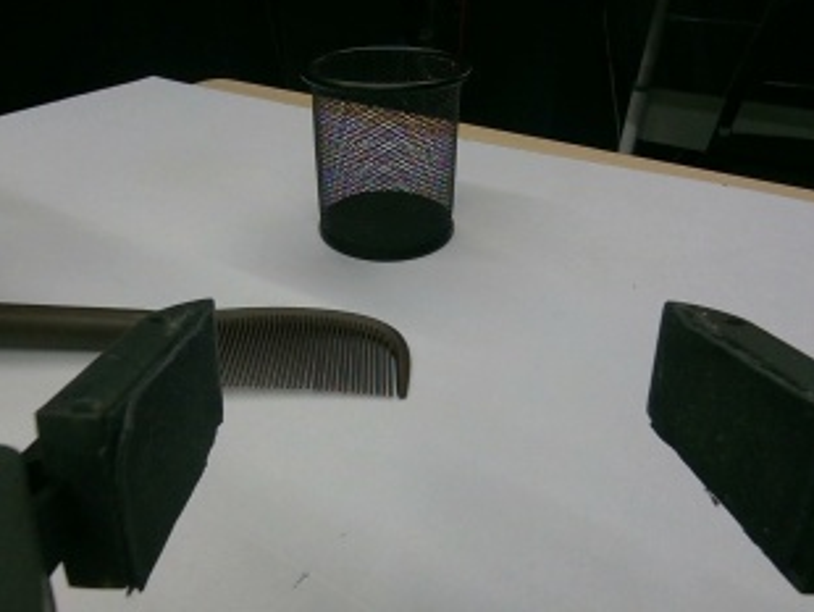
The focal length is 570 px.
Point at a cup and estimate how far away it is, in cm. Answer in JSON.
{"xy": [384, 87], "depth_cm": 26.5}
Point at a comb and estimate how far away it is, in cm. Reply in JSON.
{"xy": [287, 348], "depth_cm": 25.6}
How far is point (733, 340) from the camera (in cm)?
8.0
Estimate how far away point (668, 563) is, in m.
0.18
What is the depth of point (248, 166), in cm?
44.0
